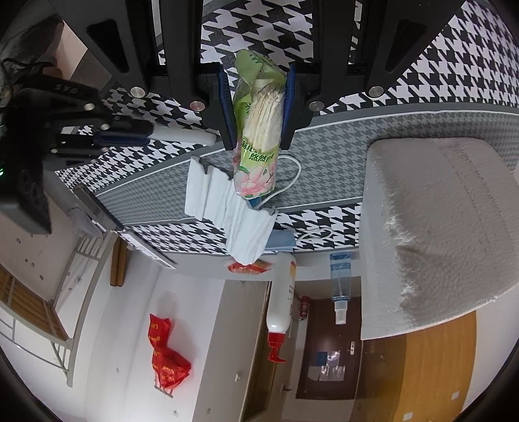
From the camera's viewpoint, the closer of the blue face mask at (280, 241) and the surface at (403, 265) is the surface at (403, 265).
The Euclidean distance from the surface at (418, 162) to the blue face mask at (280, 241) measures 207 mm.
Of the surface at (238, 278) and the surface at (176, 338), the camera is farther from the surface at (176, 338).
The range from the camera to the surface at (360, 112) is 145 mm.
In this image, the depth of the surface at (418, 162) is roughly 123 mm.
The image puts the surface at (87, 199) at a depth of 341 mm.
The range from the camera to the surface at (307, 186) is 224 mm.
